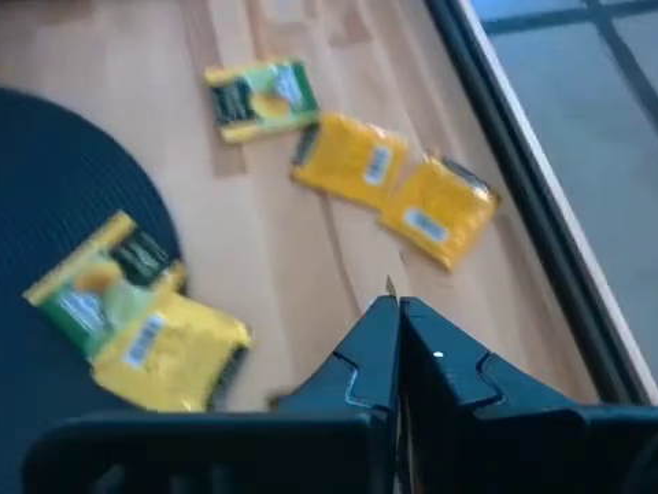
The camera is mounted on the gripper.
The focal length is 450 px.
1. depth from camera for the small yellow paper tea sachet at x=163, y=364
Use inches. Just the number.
10.3
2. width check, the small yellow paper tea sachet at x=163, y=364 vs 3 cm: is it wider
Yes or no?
Yes
